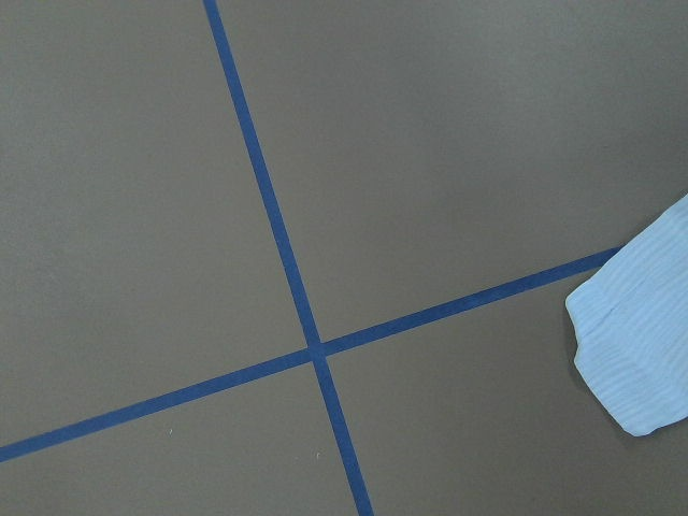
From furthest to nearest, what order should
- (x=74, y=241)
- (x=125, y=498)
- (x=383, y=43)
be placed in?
(x=383, y=43), (x=74, y=241), (x=125, y=498)

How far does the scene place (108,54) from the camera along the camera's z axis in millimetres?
398

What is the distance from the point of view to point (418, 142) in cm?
38.1

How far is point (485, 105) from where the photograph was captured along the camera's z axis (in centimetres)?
38.5

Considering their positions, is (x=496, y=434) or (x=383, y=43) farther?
(x=383, y=43)

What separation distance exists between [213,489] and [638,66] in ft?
1.464

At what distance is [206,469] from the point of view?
0.342 metres

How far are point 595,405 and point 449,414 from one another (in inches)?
3.96

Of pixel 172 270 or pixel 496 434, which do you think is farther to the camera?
pixel 172 270

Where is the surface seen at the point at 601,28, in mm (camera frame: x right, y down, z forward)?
(204, -185, 396)

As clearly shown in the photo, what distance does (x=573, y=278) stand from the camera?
1.185 feet

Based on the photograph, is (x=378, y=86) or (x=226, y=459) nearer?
(x=226, y=459)

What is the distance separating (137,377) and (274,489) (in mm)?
124

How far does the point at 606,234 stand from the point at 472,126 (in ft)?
0.418

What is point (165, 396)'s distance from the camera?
0.351 meters

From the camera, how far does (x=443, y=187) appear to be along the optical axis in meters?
0.375

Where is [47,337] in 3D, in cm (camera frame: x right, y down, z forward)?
(-21.4, 5.5, 35.9)

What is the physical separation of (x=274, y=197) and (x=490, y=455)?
238mm

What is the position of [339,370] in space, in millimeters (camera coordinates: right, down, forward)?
(-4, 77, 353)

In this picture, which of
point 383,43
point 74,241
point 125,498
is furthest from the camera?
point 383,43

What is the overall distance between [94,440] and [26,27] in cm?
33.0

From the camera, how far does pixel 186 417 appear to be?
34.8 centimetres

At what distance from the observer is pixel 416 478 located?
0.339 meters
